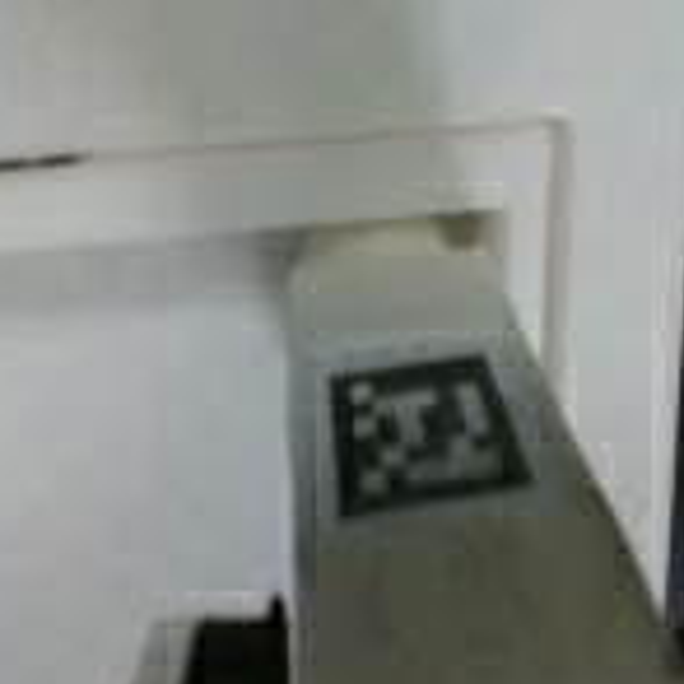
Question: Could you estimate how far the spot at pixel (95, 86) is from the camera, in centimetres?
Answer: Somewhere near 10.6cm.

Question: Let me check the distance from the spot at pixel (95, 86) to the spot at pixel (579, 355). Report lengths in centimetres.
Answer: Straight line: 7.8cm.

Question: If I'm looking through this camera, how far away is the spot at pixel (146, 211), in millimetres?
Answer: 110mm, roughly.

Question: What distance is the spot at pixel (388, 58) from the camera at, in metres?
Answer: Somewhere near 0.108m.

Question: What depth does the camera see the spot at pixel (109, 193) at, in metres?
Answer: Depth: 0.109m.

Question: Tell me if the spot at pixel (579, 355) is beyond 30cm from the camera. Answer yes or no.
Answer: no

